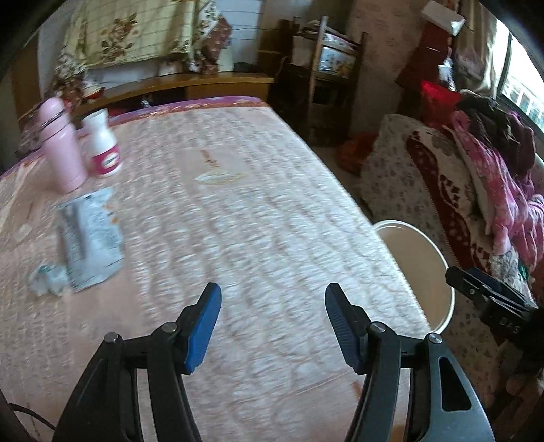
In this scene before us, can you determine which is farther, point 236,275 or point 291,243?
point 291,243

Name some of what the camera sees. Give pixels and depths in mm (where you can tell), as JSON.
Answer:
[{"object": "pink flask", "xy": [61, 146]}, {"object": "small crumpled scrap", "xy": [48, 279]}, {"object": "wooden shelf", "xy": [326, 85], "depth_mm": 1070}, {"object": "pink quilted bed", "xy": [238, 221], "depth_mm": 235}, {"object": "red label", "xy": [106, 161], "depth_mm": 235}, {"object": "empty silver-blue wrapper", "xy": [90, 234]}]

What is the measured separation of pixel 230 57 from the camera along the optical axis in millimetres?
1031

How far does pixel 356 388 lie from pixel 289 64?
162.9 centimetres

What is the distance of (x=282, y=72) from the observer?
46.89 inches

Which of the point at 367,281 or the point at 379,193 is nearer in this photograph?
the point at 367,281

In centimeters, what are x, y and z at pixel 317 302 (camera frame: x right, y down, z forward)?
(4.3, 6.5, 18.7)

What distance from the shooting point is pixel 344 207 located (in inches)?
10.84

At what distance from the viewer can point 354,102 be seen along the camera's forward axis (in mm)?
1144

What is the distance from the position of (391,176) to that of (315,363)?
2.685 ft

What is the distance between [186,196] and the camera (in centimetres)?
24.8

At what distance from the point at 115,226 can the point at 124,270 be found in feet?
0.21

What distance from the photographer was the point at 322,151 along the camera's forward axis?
1269 mm

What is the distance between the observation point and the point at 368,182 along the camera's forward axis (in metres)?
0.89

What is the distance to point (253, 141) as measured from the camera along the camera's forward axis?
1.175 feet

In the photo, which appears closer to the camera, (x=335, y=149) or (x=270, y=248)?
(x=270, y=248)

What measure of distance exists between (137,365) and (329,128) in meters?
1.47

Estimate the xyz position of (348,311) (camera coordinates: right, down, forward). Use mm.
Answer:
(35, 35, 85)
